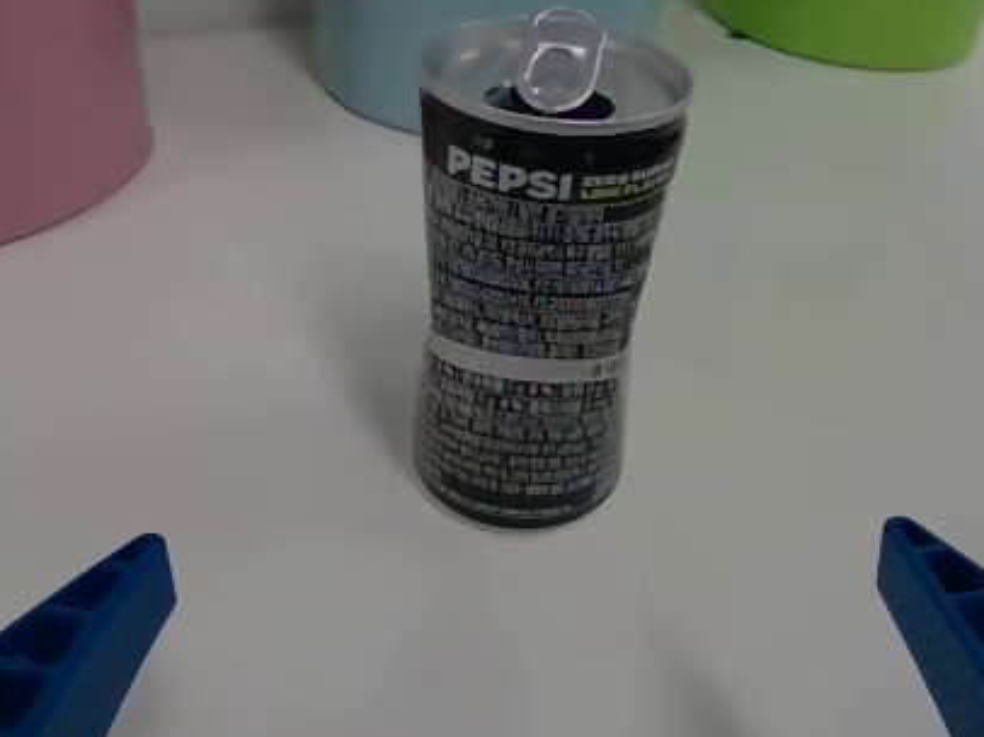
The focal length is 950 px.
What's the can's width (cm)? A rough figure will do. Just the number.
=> 4
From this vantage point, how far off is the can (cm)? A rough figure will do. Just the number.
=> 17
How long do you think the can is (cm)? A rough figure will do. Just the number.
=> 11
